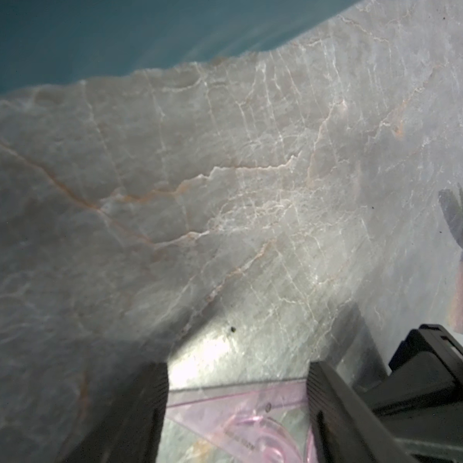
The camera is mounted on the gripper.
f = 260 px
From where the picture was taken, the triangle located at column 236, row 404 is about 5 inches away.
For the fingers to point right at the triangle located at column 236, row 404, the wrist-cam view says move down.
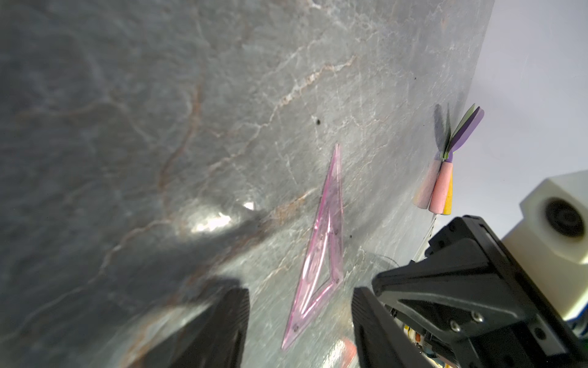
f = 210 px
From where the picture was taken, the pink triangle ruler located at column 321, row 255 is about 6 inches away.
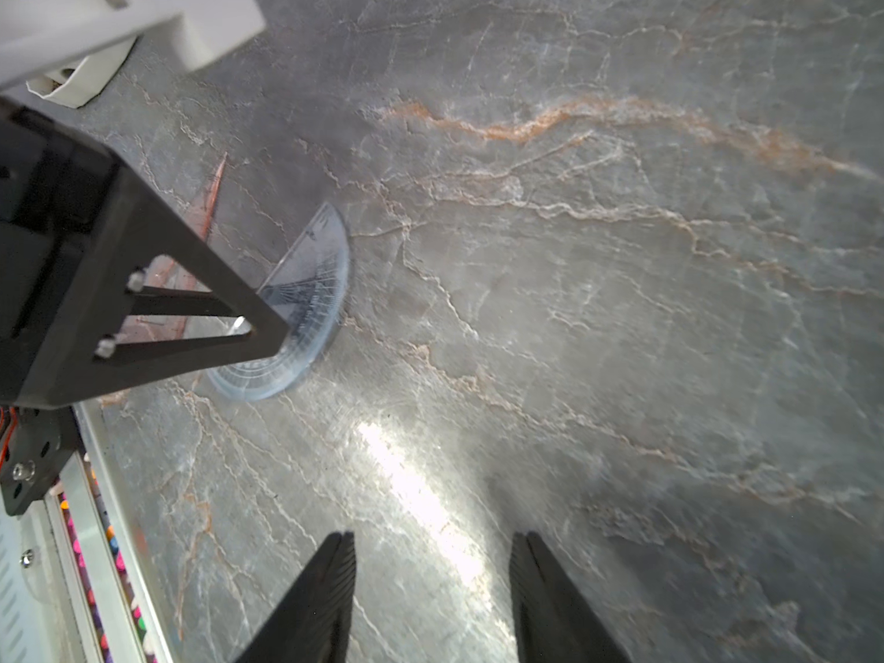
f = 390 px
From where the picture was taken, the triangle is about 9 inches away.
